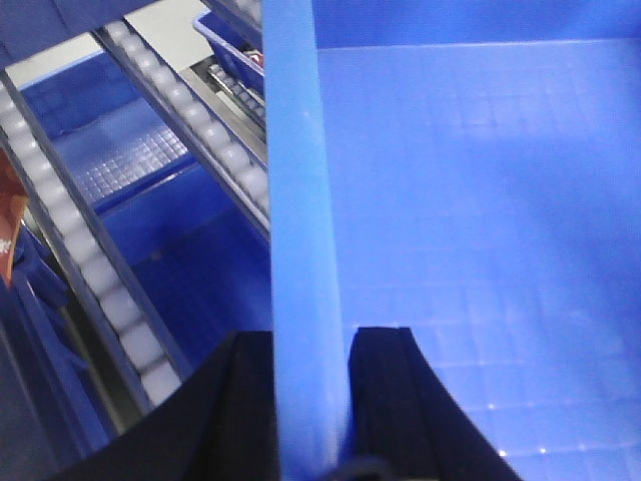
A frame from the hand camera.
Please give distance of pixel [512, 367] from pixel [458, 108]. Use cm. 16.0 centimetres
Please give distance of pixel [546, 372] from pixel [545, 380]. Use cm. 0.4 centimetres
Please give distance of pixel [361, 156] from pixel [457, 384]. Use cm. 13.9 centimetres
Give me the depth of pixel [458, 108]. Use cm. 32.0 centimetres
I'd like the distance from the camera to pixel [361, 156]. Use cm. 30.1 centimetres
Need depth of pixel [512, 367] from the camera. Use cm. 26.2 centimetres
